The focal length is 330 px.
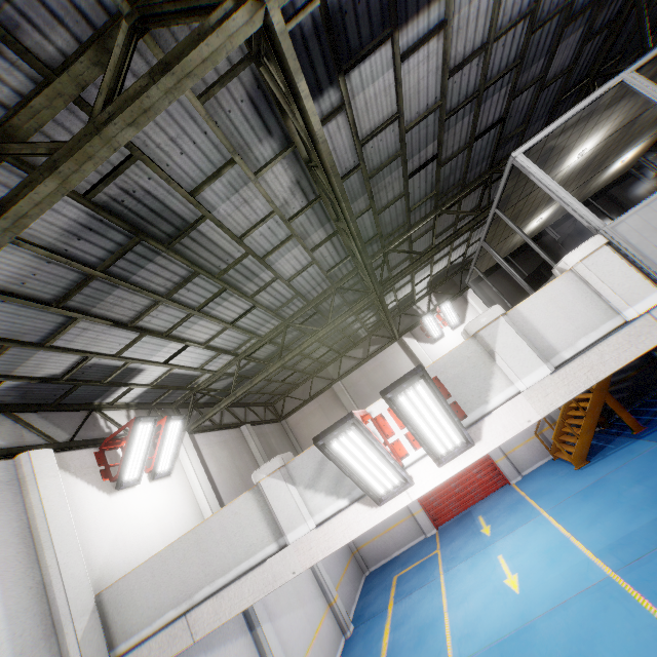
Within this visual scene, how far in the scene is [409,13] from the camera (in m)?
4.61

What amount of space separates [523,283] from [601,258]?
3.11m

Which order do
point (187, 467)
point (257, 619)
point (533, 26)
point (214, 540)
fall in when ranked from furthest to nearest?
point (187, 467) > point (257, 619) > point (533, 26) > point (214, 540)

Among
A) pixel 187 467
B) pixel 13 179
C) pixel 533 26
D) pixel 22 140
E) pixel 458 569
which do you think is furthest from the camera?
pixel 458 569

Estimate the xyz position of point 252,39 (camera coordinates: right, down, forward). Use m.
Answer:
(-0.86, -3.24, 3.68)

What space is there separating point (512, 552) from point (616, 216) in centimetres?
1552

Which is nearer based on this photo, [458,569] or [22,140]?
[22,140]

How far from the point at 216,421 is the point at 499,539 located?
10.6 meters

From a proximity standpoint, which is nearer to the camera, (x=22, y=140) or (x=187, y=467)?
(x=22, y=140)

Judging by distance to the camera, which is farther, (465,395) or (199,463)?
(199,463)

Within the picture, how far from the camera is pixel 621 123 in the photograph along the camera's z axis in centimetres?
671

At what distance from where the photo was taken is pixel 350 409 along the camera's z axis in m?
16.7

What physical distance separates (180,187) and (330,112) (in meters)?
2.60

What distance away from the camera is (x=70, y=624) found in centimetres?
516

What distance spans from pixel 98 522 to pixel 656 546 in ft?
37.2

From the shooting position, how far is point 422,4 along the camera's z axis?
4.61m

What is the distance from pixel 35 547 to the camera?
18.2 feet

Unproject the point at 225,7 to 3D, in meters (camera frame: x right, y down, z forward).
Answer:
(-0.84, -2.61, 2.68)

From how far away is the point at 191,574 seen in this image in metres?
5.35

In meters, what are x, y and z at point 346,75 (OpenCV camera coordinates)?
(0.27, -3.73, 4.85)

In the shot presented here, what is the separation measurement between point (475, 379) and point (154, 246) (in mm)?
5419

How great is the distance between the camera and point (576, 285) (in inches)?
186

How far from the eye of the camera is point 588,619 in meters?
6.14
